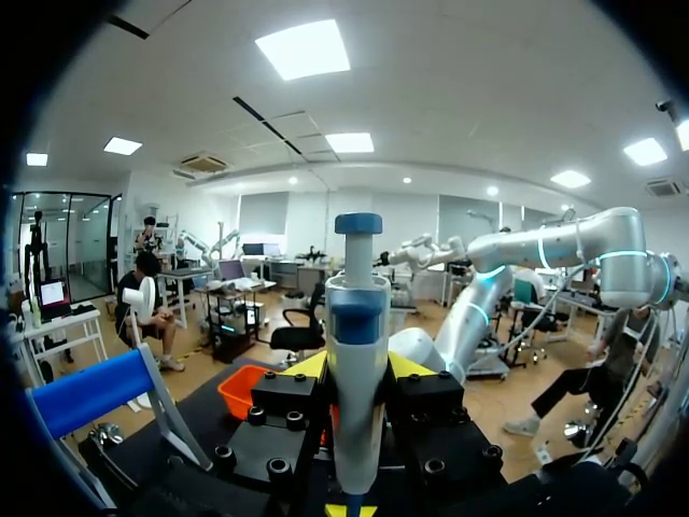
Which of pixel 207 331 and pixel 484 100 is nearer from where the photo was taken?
pixel 484 100

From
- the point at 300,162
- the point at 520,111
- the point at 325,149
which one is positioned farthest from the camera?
the point at 300,162

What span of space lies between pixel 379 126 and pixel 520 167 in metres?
2.313

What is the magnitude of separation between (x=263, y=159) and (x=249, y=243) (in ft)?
8.250

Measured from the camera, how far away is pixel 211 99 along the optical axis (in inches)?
56.74

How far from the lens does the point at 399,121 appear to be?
214.4 cm

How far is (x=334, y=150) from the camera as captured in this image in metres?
2.997

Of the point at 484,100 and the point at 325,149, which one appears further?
the point at 325,149

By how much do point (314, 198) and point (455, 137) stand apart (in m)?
3.621

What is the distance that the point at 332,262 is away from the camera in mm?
4416

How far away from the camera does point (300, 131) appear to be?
97.20 inches

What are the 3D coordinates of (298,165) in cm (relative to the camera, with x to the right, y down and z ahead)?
(-99.1, -181.8, 360.9)

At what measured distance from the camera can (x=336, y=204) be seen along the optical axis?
5.128 meters

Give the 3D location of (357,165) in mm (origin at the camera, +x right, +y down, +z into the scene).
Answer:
(38, -1720, 3498)

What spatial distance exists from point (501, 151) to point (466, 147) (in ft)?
1.669

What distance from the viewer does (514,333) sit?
1.949 m

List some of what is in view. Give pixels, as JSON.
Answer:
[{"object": "pipette", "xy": [355, 355]}]

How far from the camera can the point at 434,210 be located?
193.23 inches
